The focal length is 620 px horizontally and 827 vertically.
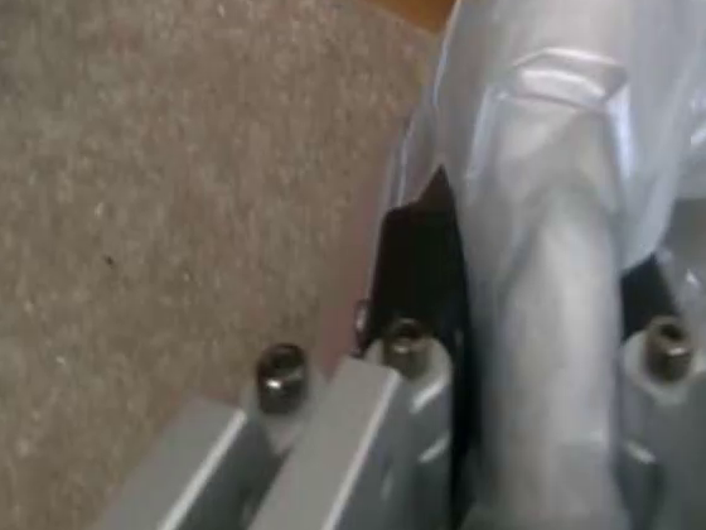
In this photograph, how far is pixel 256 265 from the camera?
358 millimetres

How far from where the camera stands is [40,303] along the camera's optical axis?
325mm

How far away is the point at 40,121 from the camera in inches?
13.68

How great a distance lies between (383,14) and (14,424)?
0.922 feet

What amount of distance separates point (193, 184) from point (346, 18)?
0.451 feet

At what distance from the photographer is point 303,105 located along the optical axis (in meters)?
0.393

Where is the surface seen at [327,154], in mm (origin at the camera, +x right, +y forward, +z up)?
(-15, 388, 52)

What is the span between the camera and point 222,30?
1.284 feet

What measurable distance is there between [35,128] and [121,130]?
1.59 inches

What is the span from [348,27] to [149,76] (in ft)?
0.424

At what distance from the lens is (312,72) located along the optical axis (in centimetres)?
40.1

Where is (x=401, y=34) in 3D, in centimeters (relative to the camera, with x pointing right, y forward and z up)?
(3.5, 42.7, 12.2)

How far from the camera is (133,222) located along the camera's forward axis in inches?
13.66

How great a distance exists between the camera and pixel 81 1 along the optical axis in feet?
1.216

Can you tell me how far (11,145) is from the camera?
0.340 meters

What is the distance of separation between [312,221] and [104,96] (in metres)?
0.125

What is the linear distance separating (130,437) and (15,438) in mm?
47

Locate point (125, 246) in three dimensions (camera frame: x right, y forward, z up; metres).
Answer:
(-0.117, 0.342, 0.008)
